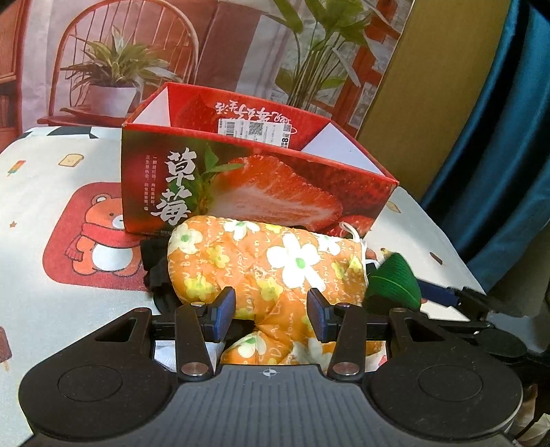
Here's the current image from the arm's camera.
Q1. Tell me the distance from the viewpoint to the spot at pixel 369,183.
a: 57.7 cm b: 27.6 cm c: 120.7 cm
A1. b

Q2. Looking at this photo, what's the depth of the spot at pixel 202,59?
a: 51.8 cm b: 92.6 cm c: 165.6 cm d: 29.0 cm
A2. a

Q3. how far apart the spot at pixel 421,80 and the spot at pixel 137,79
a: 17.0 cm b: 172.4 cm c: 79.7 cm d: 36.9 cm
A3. c

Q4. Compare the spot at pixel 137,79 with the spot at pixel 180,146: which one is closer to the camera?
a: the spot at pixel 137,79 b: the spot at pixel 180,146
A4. b

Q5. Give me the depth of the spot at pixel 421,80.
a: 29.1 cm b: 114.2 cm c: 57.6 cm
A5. c

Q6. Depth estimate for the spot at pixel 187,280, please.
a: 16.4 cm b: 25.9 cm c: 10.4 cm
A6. a

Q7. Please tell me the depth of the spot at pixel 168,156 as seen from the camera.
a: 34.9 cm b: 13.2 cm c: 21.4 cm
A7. c

